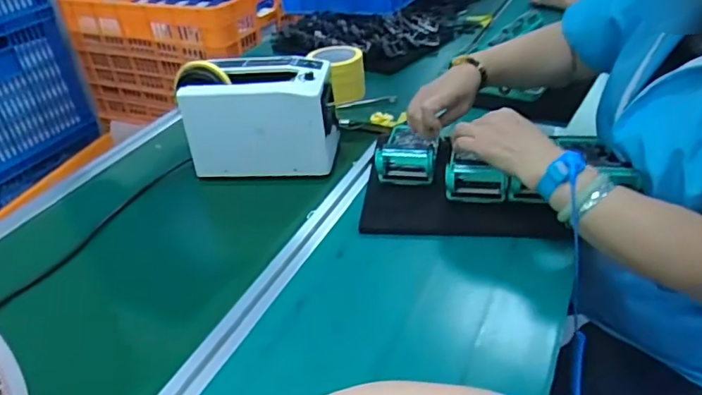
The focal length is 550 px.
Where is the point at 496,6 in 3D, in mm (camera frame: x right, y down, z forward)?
(394, -517, 1492)

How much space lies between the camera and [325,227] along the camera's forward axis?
737 millimetres

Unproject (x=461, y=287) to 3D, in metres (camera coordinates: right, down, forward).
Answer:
(0.131, 0.107, 0.653)

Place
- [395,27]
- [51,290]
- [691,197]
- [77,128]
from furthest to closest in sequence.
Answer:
[77,128], [395,27], [51,290], [691,197]

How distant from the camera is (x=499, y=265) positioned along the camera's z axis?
66.6cm

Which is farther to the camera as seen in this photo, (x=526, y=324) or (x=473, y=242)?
(x=473, y=242)

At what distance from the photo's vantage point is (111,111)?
1881mm

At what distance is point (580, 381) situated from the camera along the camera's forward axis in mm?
708

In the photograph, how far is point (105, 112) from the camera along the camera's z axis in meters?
1.894

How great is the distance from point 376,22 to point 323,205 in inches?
26.34

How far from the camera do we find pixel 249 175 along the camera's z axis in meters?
0.856

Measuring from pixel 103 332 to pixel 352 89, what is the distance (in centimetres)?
60.6

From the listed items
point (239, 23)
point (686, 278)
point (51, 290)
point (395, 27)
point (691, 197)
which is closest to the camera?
point (686, 278)

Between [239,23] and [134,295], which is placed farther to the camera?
[239,23]

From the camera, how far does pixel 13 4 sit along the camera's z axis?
162.4 cm

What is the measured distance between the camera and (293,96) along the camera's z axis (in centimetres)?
78.6

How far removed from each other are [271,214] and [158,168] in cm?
23.3

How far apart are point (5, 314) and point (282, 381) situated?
56.5 centimetres

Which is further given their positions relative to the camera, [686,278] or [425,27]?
[425,27]

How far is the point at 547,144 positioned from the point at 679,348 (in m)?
0.333

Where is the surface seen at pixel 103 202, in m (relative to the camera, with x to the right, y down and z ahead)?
(-0.438, 0.008, 0.976)

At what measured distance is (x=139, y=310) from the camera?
0.945 metres

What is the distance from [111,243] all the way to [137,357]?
201 millimetres
